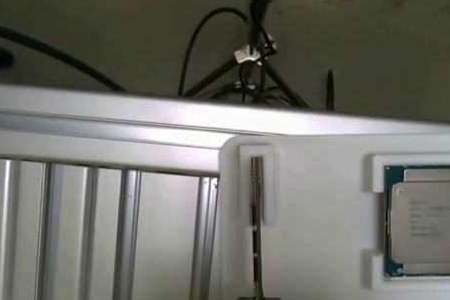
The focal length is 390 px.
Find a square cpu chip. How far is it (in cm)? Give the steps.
Location: (432, 201)
Opposite edges: (433, 166), (433, 274)
Span in pixels = 274 - 166 = 108 px
Real span ≈ 5.1 cm
Distance = focal length * real span / span in pixels = 390 * 5.1 / 108 = 18.4 cm
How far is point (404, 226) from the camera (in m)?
0.18
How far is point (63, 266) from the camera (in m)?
0.20
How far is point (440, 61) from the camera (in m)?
1.03
